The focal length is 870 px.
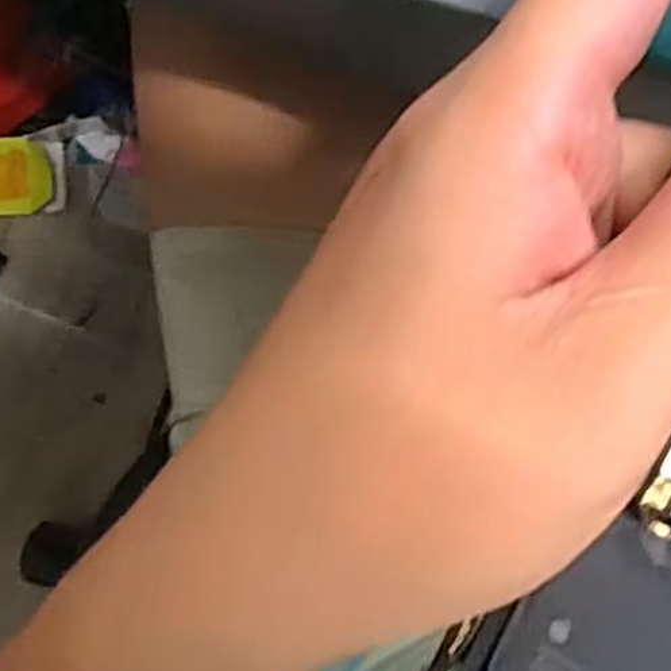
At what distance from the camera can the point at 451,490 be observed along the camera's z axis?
0.448 ft

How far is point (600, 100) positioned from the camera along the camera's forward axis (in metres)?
0.141

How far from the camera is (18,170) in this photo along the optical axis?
833 mm

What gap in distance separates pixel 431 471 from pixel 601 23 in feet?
0.251

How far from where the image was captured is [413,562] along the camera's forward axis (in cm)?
14.1

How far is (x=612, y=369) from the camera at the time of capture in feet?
0.429

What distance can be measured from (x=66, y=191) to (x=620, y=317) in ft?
2.830

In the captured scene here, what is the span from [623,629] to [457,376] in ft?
0.239

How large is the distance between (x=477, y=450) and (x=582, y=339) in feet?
0.074

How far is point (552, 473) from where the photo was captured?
134 millimetres

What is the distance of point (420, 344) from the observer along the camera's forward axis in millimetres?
133

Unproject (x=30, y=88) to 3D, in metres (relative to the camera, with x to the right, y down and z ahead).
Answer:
(-0.305, -0.246, 0.838)

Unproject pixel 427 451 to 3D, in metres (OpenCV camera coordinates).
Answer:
(0.014, 0.017, 0.135)

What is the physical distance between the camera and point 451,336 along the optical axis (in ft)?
0.435

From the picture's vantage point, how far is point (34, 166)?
0.825 m

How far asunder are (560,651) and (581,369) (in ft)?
0.232

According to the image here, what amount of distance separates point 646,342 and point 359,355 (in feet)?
0.138

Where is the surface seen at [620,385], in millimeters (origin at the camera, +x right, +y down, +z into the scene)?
(41, 7, 131)
